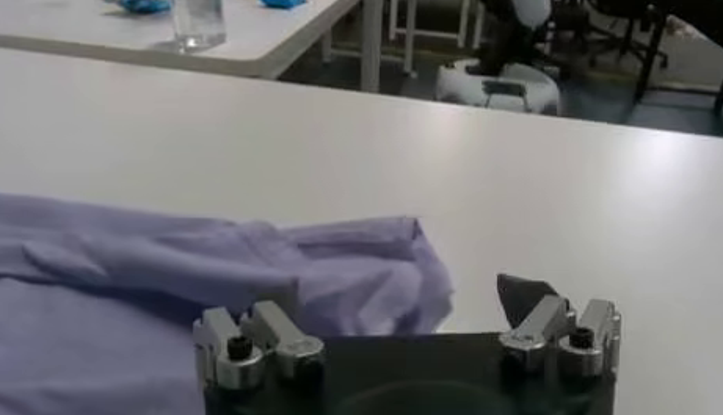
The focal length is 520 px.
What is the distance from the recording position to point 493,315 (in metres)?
0.312

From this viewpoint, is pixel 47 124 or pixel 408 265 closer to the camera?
pixel 408 265

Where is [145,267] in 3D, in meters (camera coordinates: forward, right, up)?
(0.322, -0.128, -0.036)

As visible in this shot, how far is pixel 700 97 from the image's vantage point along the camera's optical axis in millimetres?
2965

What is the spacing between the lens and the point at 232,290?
1.006ft

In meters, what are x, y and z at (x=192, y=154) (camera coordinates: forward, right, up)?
(0.479, -0.149, 0.047)

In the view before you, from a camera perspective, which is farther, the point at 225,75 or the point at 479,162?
the point at 225,75

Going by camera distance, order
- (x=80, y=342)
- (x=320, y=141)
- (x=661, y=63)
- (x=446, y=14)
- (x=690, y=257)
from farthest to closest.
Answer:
(x=446, y=14)
(x=661, y=63)
(x=320, y=141)
(x=690, y=257)
(x=80, y=342)

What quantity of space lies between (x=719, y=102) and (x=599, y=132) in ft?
9.659

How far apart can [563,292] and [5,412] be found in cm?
30.8

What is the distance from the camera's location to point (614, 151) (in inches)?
19.91

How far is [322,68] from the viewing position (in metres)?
3.073

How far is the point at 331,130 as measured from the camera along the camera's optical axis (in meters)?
0.525

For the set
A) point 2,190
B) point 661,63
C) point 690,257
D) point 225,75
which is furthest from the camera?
point 661,63

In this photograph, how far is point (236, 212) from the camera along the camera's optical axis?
403 mm

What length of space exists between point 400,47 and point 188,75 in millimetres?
3121

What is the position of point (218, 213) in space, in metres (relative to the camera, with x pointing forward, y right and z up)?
(0.401, -0.106, -0.005)

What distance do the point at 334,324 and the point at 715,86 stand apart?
3.639m

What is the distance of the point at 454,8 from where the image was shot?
13.980 feet

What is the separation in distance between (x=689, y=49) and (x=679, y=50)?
0.383 feet

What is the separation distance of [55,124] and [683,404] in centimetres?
56.0

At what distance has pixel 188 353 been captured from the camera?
28.8cm

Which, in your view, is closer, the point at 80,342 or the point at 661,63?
the point at 80,342
